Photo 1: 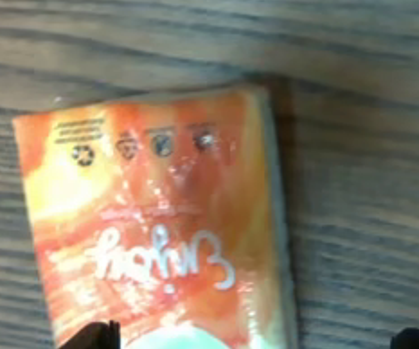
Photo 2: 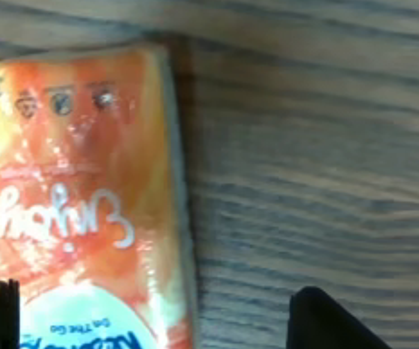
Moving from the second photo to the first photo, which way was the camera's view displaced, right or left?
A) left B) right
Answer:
A)
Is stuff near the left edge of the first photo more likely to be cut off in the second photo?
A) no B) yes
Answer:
B)
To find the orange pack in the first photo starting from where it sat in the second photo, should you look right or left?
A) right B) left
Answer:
A)
